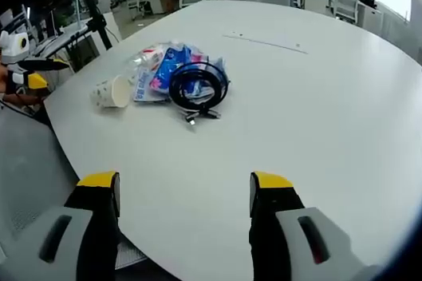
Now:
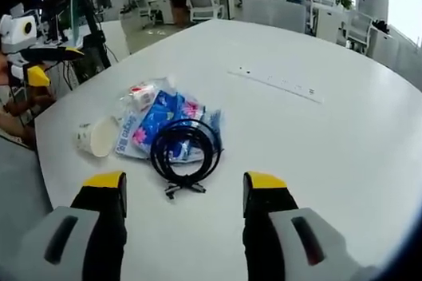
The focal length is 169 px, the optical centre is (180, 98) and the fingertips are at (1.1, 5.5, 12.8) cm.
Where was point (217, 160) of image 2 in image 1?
[226, 91]
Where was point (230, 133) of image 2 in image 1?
[233, 75]
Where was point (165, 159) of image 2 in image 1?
[182, 95]
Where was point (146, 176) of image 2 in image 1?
[164, 113]
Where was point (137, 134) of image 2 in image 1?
[153, 82]
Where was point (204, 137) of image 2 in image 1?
[212, 76]
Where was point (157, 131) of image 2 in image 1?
[171, 76]
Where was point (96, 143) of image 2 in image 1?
[116, 93]
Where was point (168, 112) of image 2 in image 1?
[177, 63]
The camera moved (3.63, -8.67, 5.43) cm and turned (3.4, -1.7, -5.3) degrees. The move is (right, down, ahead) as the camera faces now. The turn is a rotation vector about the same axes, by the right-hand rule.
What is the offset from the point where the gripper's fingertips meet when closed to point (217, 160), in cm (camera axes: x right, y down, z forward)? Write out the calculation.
Same point in image 1: (226, 91)
Lens distortion: too large to triangulate
Depth by eye ≈ 24.3 cm
Right of the camera ≈ 5.7 cm
Down from the camera ≈ 9.5 cm
Offset = (right, down, depth) − fingertips = (5.7, 9.5, 24.3) − (1.1, 5.5, 12.8) = (4.6, 4.0, 11.5) cm
Would closing now pinch that exact spot? no
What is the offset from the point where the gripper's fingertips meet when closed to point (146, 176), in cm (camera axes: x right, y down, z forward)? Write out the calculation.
Same point in image 1: (164, 113)
Lens distortion: too large to triangulate
Depth by eye ≈ 26.3 cm
Right of the camera ≈ -5.9 cm
Down from the camera ≈ 13.5 cm
Offset = (right, down, depth) − fingertips = (-5.9, 13.5, 26.3) − (1.1, 5.5, 12.8) = (-7.0, 8.0, 13.5) cm
Would closing now pinch that exact spot? no
